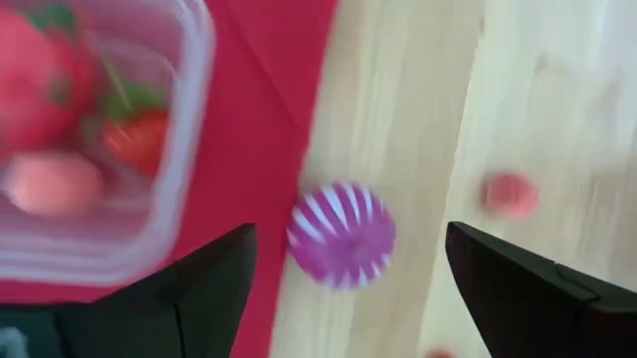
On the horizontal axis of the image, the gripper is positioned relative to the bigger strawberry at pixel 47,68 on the right.
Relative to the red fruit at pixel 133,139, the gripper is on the right.
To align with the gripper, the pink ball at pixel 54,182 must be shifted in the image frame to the right.
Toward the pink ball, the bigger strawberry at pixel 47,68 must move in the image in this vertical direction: down.
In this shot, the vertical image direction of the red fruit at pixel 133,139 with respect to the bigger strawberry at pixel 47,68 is down.
